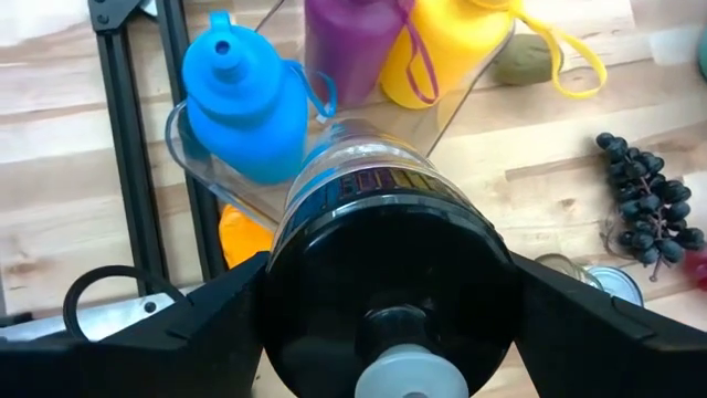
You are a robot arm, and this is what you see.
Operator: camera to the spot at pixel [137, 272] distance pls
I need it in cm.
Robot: 31.0 centimetres
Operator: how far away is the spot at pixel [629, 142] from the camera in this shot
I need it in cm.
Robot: 41.3 centimetres
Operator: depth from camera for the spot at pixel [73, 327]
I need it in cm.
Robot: 29.7 centimetres
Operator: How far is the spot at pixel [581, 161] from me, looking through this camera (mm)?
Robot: 402 millimetres
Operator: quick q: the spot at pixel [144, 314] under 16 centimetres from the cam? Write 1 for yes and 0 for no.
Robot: 0
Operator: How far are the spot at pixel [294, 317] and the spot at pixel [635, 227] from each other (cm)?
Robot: 43.2 centimetres
